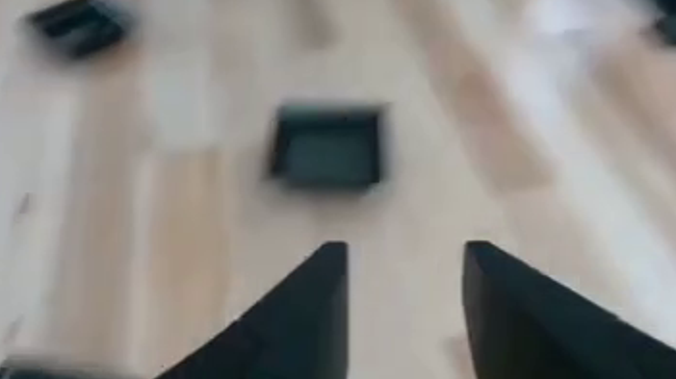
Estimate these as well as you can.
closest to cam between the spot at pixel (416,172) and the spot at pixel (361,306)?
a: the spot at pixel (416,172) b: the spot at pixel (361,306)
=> b
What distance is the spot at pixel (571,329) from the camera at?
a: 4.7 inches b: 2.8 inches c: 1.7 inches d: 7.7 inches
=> b
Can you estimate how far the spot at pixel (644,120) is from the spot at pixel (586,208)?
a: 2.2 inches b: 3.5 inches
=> b
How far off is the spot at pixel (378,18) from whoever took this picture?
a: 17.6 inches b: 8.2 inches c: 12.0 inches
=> a
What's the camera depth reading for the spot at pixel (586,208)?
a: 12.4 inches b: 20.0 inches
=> a
